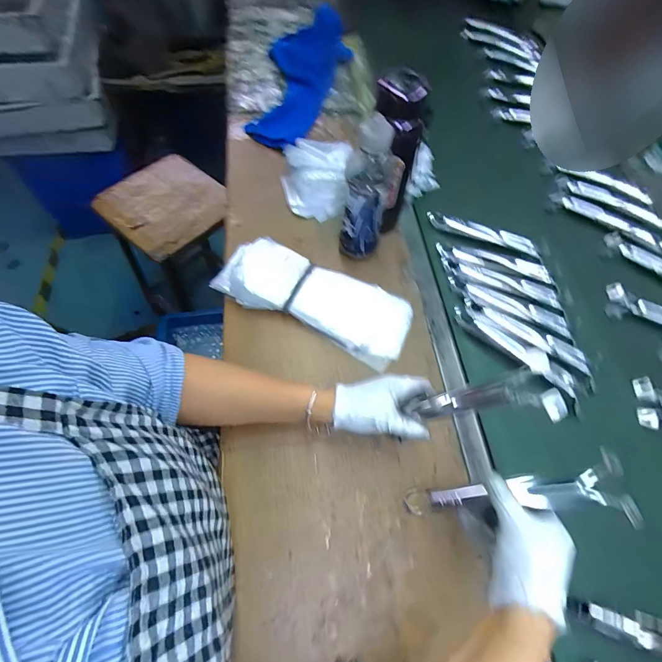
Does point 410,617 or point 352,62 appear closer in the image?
point 410,617

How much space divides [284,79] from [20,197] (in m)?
1.16

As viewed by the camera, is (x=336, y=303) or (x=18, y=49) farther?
(x=18, y=49)

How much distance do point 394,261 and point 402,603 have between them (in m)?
0.48

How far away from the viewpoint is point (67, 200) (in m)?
1.35

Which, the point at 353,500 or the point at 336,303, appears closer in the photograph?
the point at 353,500

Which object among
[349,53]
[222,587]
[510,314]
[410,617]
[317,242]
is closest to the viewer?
[222,587]

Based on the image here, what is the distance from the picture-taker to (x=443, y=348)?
0.55 metres

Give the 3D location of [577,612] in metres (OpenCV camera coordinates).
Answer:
(0.270, 0.308, 0.390)

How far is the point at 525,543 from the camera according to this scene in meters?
0.31

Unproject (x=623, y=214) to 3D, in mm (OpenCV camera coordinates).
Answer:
(574, -228, 699)

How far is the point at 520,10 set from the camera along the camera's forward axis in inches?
44.61

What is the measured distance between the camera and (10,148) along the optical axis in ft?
3.89

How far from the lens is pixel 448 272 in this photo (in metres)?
0.59

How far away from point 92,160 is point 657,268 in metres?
1.61

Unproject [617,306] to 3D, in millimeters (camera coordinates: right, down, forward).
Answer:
(473, -40, 588)

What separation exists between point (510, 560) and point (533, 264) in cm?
46.0

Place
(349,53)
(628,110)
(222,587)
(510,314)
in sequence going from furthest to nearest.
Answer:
(628,110) > (349,53) > (510,314) > (222,587)

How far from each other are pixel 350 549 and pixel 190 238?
0.75 metres

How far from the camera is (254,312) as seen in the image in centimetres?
55.2

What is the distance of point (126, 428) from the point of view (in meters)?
0.27

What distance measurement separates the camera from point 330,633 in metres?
0.38

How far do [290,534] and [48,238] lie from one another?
162.9 centimetres
